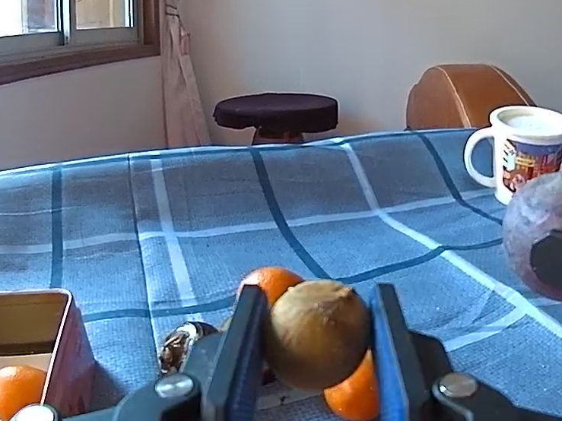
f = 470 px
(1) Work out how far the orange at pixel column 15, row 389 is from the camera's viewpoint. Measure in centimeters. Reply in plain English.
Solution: The orange at pixel column 15, row 389 appears at a camera distance of 17 cm.
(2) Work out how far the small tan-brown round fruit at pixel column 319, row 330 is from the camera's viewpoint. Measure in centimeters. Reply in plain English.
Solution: The small tan-brown round fruit at pixel column 319, row 330 appears at a camera distance of 10 cm.
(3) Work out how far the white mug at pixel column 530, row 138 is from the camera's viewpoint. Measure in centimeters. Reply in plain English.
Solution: The white mug at pixel column 530, row 138 appears at a camera distance of 45 cm.
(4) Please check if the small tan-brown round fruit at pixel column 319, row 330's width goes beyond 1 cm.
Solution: Yep
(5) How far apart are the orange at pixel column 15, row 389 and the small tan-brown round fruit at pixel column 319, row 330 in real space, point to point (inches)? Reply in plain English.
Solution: The Euclidean distance from the orange at pixel column 15, row 389 to the small tan-brown round fruit at pixel column 319, row 330 measures 7 in.
